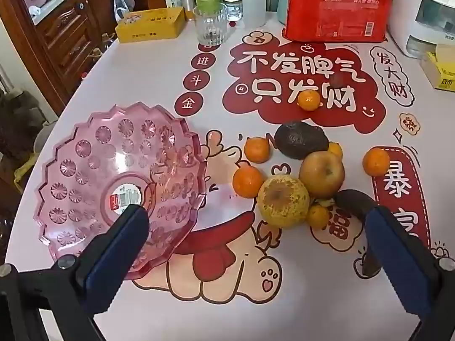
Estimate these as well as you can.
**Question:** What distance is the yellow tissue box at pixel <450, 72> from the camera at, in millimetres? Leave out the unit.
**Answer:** 498

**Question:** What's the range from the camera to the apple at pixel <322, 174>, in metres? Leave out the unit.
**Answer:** 0.34

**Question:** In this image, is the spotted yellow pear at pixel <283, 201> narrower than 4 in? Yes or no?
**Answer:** yes

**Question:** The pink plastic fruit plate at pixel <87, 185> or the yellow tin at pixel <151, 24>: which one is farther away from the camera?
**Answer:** yellow tin

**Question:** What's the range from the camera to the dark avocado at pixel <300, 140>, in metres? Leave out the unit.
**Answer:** 0.38

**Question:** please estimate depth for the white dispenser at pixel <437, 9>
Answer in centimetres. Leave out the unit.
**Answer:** 47

